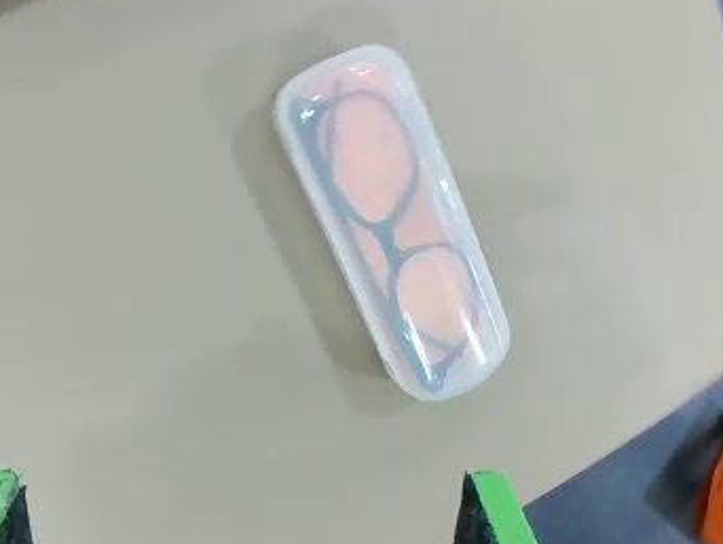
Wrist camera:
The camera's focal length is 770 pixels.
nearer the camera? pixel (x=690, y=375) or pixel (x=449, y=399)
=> Pixel (x=449, y=399).
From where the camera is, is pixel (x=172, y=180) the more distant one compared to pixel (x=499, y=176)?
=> No.
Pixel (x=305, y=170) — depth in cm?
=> 32.4cm.
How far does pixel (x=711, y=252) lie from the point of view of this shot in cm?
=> 43.3cm.
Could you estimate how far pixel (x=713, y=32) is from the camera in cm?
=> 40.6cm.
